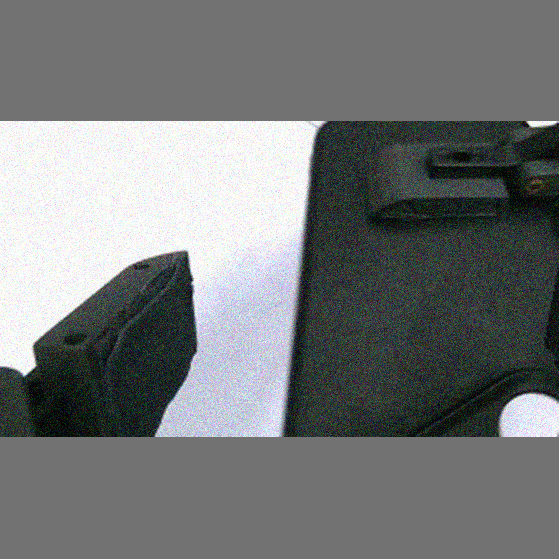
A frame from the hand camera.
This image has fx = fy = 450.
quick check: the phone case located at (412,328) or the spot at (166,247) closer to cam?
the phone case located at (412,328)
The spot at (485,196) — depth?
12.1 cm
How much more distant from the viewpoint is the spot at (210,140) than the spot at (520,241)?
17.4 cm
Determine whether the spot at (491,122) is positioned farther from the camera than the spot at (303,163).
no
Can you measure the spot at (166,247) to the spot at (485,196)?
18.1 cm
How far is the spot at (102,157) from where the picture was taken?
27.6 cm
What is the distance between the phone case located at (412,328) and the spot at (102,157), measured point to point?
22.9 cm
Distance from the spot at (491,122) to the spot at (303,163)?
16.7 cm
